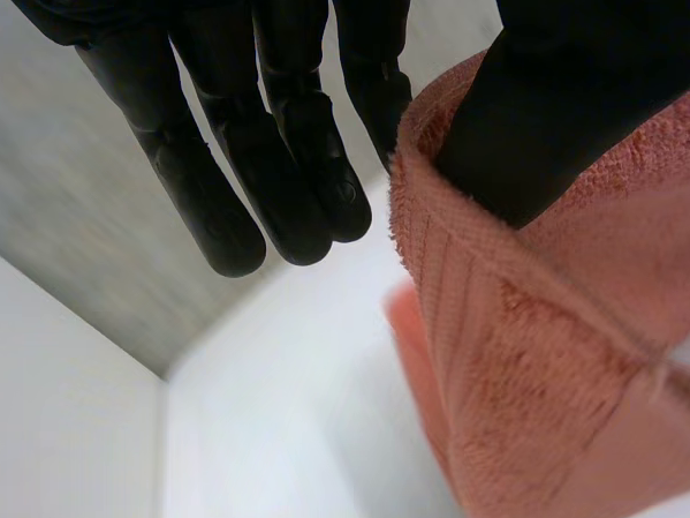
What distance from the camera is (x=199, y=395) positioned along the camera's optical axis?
586mm

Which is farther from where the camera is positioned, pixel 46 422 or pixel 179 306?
pixel 179 306

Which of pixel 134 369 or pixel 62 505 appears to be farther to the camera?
pixel 134 369

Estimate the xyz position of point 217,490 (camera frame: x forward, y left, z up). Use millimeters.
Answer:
(423, 121, -220)

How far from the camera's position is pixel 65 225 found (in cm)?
62.5

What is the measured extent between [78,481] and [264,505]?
0.627 ft

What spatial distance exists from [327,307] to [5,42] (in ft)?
1.645

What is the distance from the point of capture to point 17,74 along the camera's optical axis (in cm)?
56.6

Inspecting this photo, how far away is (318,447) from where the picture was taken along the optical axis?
38.5cm

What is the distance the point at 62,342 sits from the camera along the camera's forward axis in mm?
577

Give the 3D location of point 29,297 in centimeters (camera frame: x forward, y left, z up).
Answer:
(60.0, 41.6, -5.0)

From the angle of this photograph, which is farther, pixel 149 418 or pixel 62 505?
pixel 149 418

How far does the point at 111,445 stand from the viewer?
0.496 metres

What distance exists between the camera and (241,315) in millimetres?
692

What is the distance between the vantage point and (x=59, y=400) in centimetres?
49.0

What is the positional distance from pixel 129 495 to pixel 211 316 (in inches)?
12.19

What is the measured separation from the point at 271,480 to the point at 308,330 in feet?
0.596

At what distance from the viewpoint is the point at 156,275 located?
68.3 cm

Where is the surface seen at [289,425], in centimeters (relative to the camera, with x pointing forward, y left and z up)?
(42.7, 5.2, -15.8)

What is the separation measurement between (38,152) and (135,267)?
19.0 centimetres

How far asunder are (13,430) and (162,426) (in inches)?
7.62
